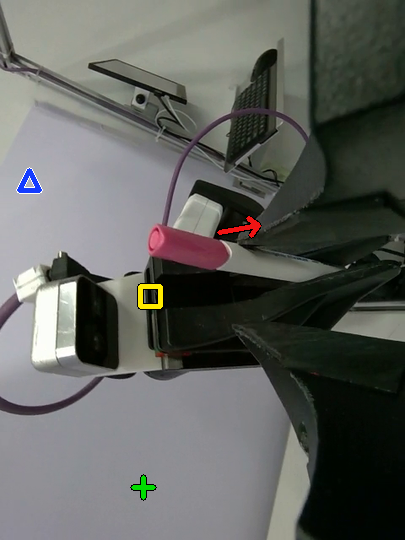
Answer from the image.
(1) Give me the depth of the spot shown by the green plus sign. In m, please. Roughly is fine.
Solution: 0.75 m
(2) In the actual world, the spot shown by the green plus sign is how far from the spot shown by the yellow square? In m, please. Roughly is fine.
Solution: 0.75 m
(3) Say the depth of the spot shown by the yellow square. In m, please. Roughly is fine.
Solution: 0.20 m
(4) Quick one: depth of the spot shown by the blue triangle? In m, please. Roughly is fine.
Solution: 0.78 m
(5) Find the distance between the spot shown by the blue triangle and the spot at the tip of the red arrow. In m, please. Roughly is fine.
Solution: 0.82 m
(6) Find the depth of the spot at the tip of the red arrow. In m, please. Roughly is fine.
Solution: 0.11 m
